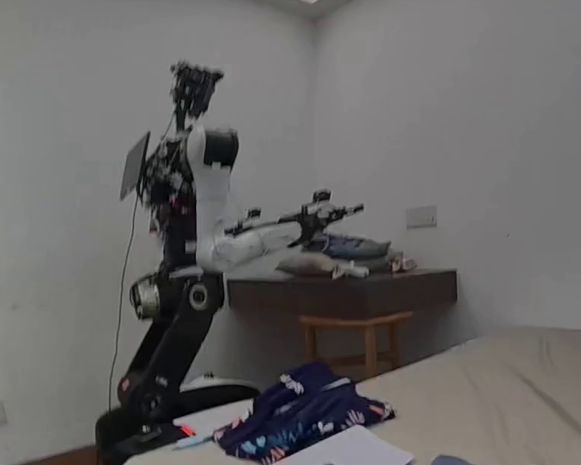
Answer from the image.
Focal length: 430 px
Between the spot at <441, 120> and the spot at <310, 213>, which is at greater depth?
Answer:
the spot at <441, 120>
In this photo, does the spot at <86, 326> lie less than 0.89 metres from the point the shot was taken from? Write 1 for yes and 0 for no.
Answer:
0
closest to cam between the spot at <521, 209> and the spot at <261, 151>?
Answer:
the spot at <521, 209>
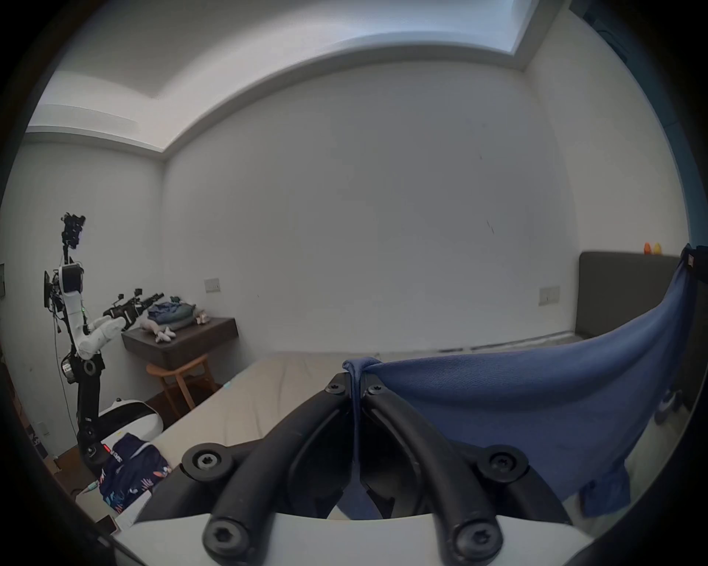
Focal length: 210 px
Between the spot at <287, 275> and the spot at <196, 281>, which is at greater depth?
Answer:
the spot at <196, 281>
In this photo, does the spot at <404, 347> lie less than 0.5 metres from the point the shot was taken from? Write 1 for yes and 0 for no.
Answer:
0
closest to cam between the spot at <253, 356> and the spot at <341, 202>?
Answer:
the spot at <341, 202>
